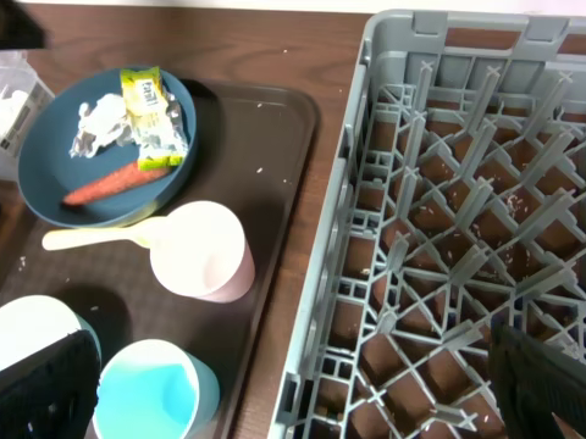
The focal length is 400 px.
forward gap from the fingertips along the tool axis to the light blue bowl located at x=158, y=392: 17cm
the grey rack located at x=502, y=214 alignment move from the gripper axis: right 19cm, down 7cm
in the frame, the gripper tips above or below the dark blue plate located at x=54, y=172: below
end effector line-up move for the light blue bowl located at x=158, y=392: left 11cm, down 20cm
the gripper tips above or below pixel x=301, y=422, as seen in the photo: above
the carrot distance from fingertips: 37cm
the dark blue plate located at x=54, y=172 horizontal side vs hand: left
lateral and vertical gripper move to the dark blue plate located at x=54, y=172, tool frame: left 26cm, down 7cm
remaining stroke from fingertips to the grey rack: 25cm
